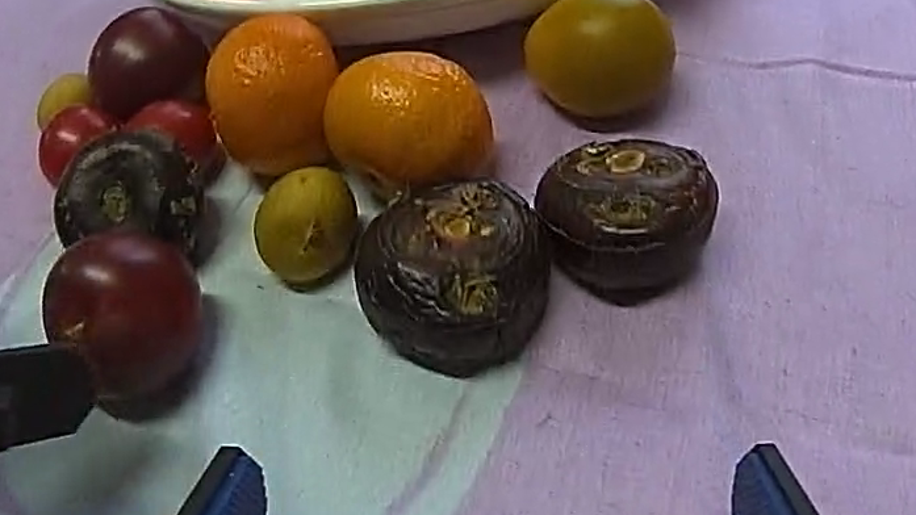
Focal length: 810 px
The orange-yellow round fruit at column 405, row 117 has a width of 4 cm.
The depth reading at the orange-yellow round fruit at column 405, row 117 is 19 cm.
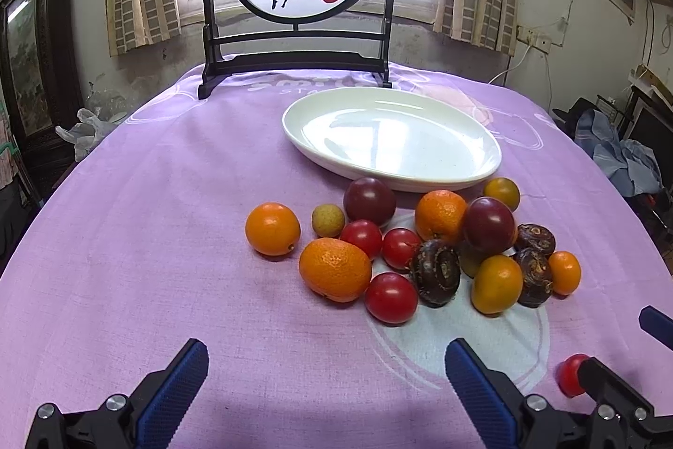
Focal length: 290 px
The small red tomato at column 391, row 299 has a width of 3 cm.
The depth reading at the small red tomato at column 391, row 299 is 16 cm.
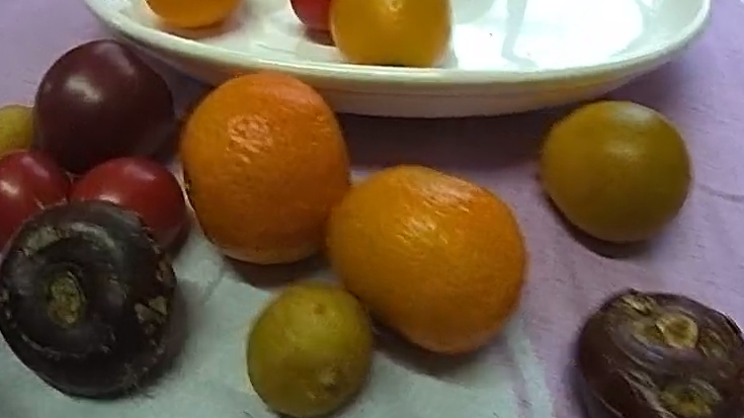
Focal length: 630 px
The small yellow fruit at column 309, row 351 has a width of 3 cm.
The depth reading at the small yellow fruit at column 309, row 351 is 12 cm.
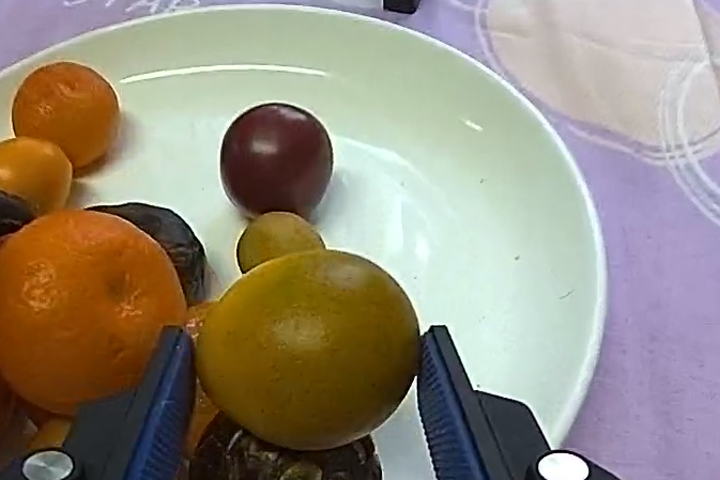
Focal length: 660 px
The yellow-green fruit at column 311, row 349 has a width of 4 cm.
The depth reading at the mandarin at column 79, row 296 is 12 cm.
